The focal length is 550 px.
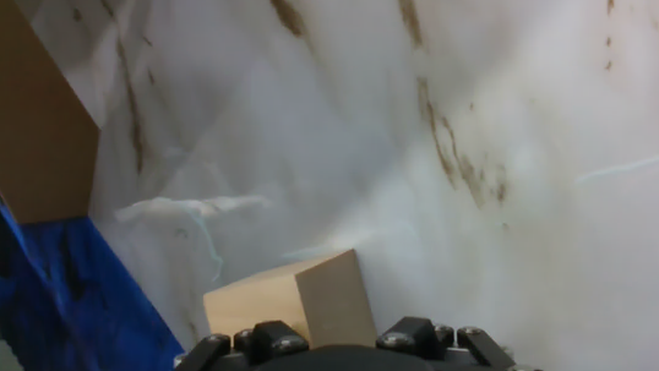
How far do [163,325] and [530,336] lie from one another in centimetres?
25.0

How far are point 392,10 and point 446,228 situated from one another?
0.381ft

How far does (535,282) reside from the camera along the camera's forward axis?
25.8 cm

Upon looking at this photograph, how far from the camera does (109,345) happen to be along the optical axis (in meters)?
0.380

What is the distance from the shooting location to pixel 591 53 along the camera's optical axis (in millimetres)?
238

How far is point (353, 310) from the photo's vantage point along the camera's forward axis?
295 millimetres

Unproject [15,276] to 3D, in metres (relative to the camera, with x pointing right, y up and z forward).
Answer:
(-0.223, -0.064, 0.407)

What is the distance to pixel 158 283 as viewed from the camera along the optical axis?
0.394 metres

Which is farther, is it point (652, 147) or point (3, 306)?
point (3, 306)

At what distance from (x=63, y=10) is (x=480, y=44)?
321 millimetres

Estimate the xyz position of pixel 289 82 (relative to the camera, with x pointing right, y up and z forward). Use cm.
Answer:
(-2.3, 6.0, 32.3)

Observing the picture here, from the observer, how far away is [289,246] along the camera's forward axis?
33.3cm

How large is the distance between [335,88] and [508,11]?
3.94 inches

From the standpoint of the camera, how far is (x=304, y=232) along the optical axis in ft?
1.070

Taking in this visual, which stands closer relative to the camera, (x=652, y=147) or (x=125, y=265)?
(x=652, y=147)

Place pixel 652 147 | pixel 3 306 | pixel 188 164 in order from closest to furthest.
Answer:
pixel 652 147 → pixel 188 164 → pixel 3 306

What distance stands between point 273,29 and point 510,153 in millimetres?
155

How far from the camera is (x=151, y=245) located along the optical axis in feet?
1.294

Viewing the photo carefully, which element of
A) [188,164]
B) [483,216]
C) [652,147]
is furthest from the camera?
[188,164]

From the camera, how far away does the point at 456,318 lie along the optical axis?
28.1 centimetres

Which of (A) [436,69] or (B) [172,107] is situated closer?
(A) [436,69]

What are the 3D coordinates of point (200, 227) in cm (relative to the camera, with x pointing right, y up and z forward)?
(-8.5, -2.7, 36.9)

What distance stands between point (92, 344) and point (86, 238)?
0.260ft
